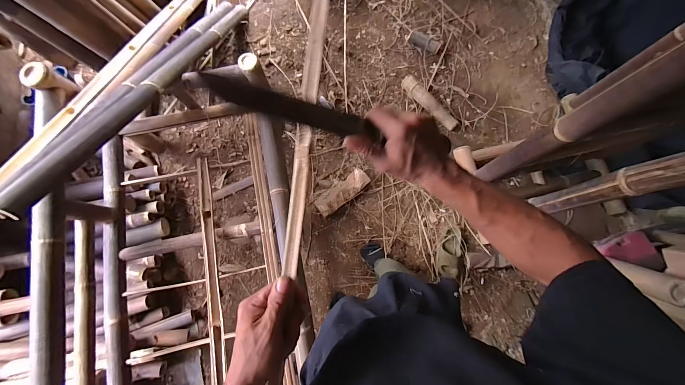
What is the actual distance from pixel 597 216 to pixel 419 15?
1366 mm

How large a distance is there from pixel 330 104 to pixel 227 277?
1.007 m

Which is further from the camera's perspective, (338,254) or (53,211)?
(338,254)

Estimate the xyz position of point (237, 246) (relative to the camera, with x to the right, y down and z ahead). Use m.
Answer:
(-0.504, 0.259, 1.382)

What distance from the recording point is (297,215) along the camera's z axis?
34.4cm

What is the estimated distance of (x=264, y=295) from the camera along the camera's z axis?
342 millimetres

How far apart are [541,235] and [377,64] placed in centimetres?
146.9

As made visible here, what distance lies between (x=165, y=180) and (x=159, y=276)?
0.444 meters

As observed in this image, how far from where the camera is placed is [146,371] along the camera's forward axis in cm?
112.5

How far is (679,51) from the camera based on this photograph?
497mm

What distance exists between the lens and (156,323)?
1.232 metres

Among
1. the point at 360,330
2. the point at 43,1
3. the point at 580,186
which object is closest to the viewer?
the point at 360,330

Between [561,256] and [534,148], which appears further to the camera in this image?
[534,148]

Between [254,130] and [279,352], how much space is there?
99.3 cm

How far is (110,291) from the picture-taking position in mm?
1020

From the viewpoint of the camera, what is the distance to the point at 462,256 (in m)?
1.327

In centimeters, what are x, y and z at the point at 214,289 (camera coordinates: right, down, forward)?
(-43.8, 33.2, 98.6)

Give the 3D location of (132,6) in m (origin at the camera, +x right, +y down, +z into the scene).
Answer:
(-0.975, -0.864, 1.339)

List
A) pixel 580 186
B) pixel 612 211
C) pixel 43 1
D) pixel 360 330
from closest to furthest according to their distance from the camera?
pixel 360 330
pixel 580 186
pixel 43 1
pixel 612 211

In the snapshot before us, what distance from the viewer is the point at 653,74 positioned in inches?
21.13

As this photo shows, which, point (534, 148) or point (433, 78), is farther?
point (433, 78)

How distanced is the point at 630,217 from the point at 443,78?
1.095 meters

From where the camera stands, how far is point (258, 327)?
0.314m
